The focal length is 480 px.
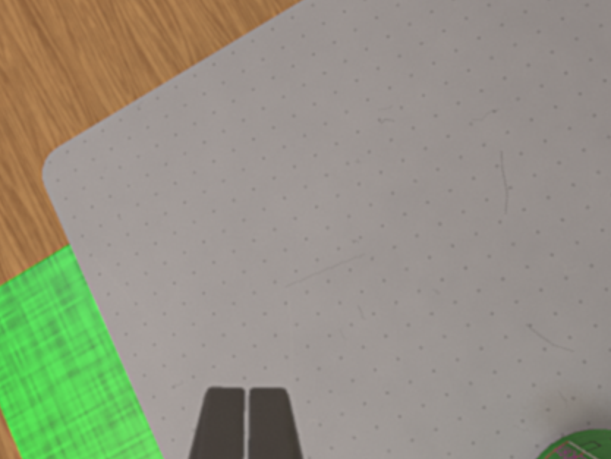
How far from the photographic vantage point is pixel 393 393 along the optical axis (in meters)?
0.253

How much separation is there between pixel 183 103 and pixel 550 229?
21.2 centimetres

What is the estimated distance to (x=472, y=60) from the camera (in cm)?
27.6

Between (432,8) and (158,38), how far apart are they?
46.33 inches

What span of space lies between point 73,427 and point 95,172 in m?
0.153

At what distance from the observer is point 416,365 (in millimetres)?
254

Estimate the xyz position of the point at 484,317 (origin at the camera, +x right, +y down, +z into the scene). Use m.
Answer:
(0.090, 0.046, 0.255)

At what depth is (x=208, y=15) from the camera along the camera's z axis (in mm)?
1287

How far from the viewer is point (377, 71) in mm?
279

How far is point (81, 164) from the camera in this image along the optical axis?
0.286 meters

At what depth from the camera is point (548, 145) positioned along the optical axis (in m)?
0.266

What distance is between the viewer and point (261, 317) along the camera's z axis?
0.264 m

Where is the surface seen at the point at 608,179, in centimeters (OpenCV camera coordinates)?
(15.0, -2.4, 26.1)

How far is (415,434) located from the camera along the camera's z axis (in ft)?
0.818

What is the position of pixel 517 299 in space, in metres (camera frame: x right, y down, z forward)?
(0.106, 0.036, 0.256)
